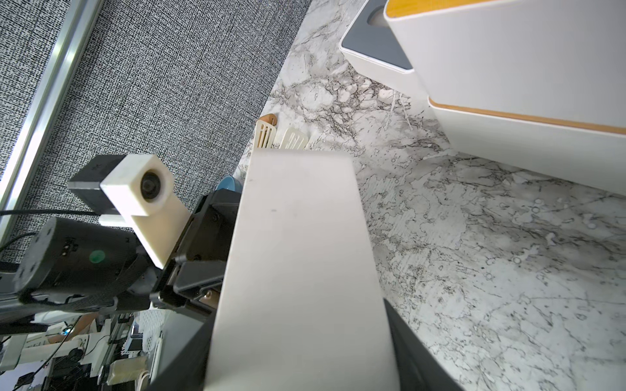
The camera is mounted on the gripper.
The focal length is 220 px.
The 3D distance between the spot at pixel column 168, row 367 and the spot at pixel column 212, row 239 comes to 14 cm.
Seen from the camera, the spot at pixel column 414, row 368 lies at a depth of 6 cm.
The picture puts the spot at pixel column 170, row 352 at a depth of 8 cm.
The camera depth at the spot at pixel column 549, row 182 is 20 cm.
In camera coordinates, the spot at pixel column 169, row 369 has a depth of 6 cm.
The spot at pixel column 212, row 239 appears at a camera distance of 19 cm.
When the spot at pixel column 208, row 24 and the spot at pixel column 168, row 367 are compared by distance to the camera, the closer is the spot at pixel column 168, row 367.
